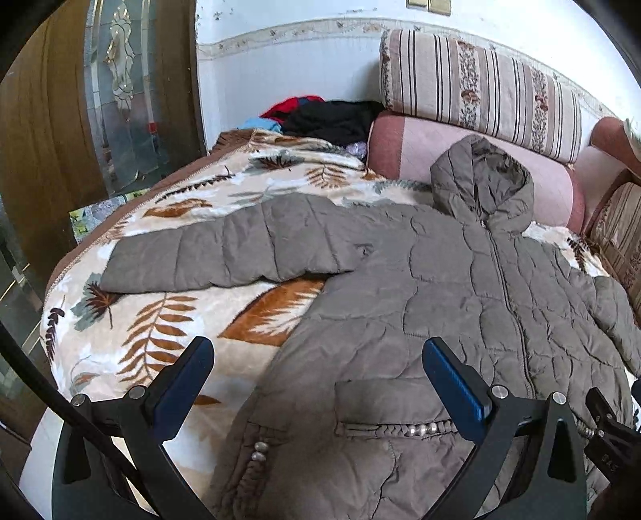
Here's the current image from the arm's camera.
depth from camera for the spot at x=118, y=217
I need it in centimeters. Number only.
46.9

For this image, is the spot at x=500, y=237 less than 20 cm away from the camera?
no

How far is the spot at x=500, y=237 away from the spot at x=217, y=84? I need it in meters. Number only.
1.320

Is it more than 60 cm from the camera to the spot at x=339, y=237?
no

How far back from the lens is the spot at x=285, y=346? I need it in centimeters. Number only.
21.7

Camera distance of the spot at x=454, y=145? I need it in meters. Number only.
0.422

